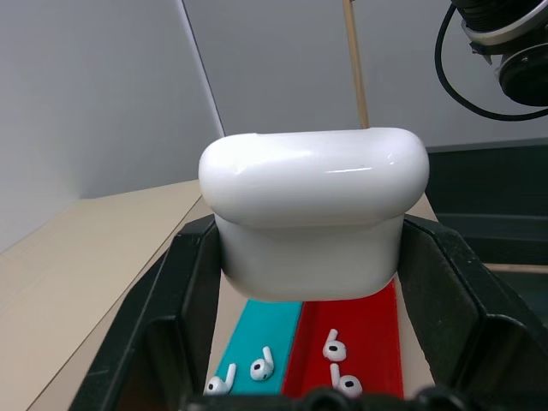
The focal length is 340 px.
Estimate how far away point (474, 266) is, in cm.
6.7
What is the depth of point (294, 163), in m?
0.071
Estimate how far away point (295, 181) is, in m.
0.071
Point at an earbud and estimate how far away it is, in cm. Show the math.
Position in the image: (261, 368)
Opposite edges: (252, 363), (273, 363)
Size in pixels = 273 - 252 = 21 px
Physical size ≈ 1.6 cm
Distance from the camera = focal length * physical size / size in pixels = 340 * 1.6 / 21 = 25.9 cm
